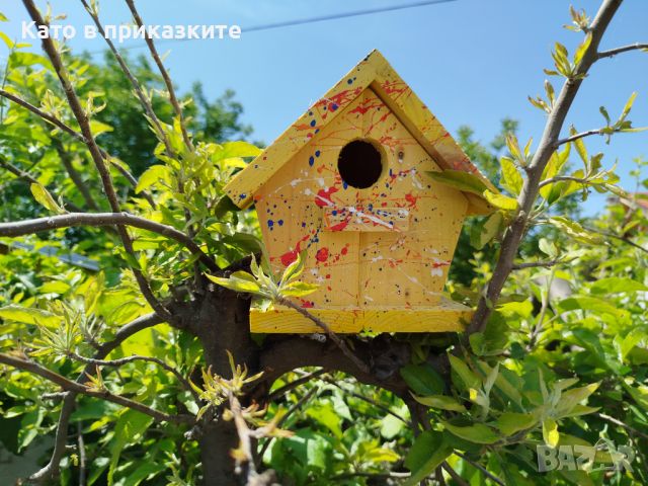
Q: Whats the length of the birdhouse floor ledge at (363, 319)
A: Approximately 6.8 inches
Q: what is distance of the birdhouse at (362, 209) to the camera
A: Approximately 22.0 inches
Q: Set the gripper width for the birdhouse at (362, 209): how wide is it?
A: Approximately 8.5 inches
